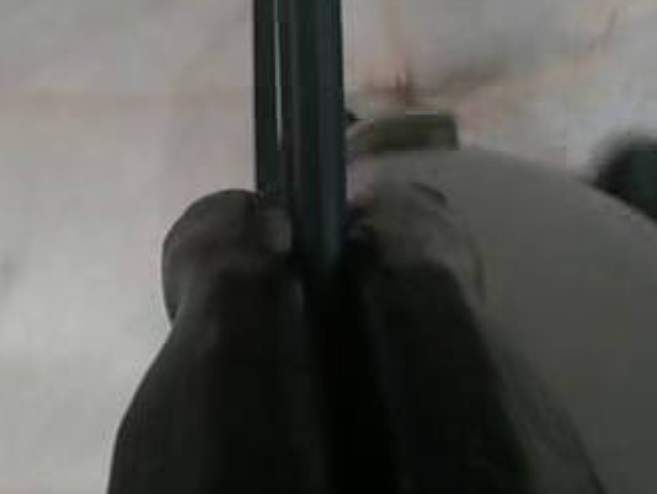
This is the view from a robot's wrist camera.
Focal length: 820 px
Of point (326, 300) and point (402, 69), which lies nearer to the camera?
point (326, 300)

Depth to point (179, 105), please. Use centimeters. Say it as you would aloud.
fifty-nine centimetres

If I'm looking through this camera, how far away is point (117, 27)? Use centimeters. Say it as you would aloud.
fifty-seven centimetres

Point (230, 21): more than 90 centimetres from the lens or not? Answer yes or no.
no

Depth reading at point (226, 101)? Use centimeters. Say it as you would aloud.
fifty-nine centimetres

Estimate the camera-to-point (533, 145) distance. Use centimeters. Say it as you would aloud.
sixty-two centimetres

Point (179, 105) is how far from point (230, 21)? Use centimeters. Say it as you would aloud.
seven centimetres

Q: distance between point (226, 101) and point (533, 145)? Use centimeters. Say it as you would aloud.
twenty-three centimetres

